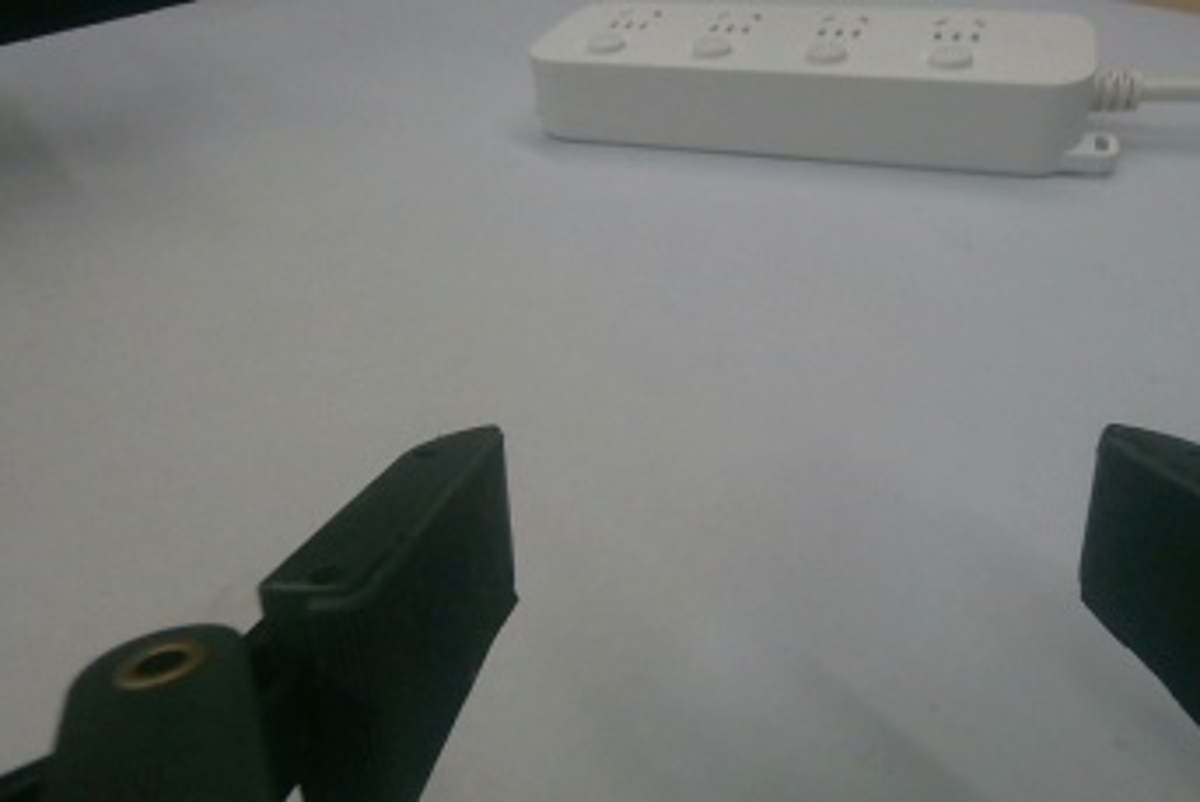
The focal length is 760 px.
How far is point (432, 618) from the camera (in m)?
0.073
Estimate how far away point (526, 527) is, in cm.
16.5
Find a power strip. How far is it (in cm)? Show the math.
Pixel: (946, 89)
Edge pixels: (535, 71), (1088, 96)
Size in the image = √((1088 - 535)² + (96 - 71)²) = 554 px
Physical size ≈ 19.1 cm
Depth = focal length × physical size / size in the image = 760 × 19.1 / 554 = 26.2 cm
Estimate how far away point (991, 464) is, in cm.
16.9
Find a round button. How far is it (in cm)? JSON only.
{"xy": [711, 47], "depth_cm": 27.1}
